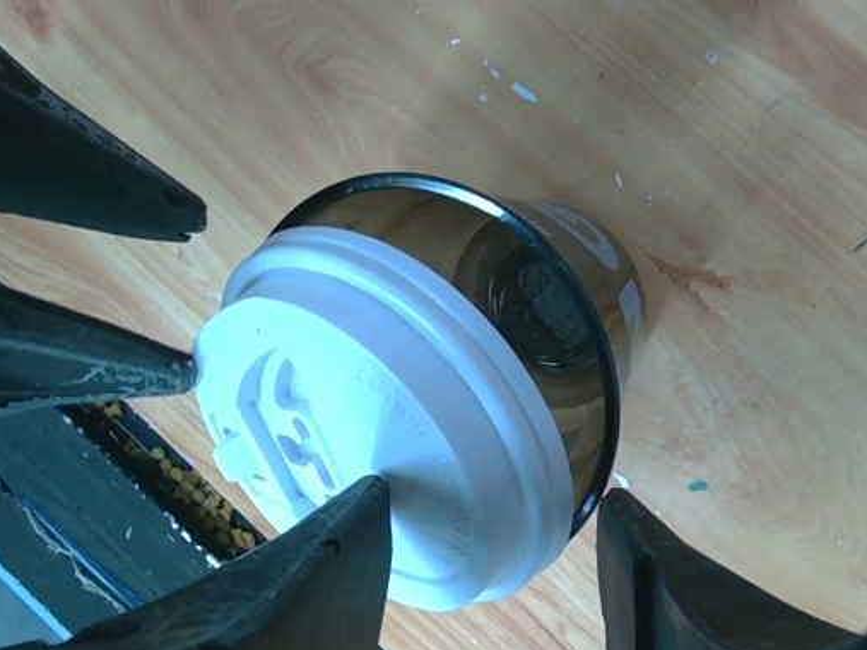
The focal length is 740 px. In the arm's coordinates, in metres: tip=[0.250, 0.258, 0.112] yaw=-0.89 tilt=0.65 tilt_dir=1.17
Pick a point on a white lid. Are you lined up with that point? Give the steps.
White lid: pixel (365, 380)
Where the gripper would land if lowered vertically: (491, 495)
Gap right in the picture: about -0.016 m
Gap up in the picture: about 0.027 m
Picture right, in the arm's axes = (cos(yaw), sin(yaw)) = (cos(-0.89), sin(-0.89)) = (0.629, -0.777)
Picture up, in the arm's axes = (-sin(yaw), cos(yaw)) = (0.777, 0.629)
Move = gap right * picture right + gap up * picture up = -0.016 * (0.629, -0.777) + 0.027 * (0.777, 0.629) = (0.011, 0.029) m
Target = tip + move = (0.250, 0.258) + (0.011, 0.029) = (0.261, 0.287) m
Length of the move = sqrt(0.011^2 + 0.029^2) = 0.031 m
Lined up (within 0.02 m)? 0.031 >= 0.02, so no
